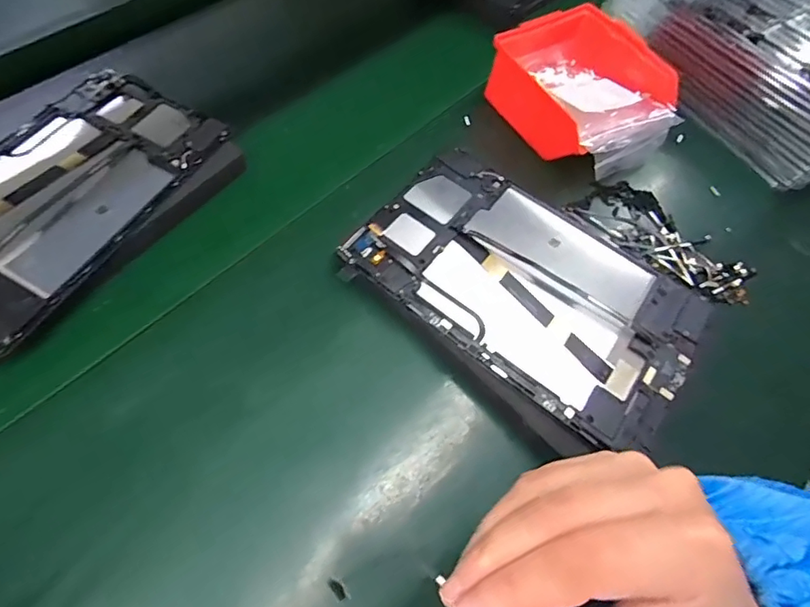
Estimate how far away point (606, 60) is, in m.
0.445
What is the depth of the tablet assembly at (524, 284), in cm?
37.5
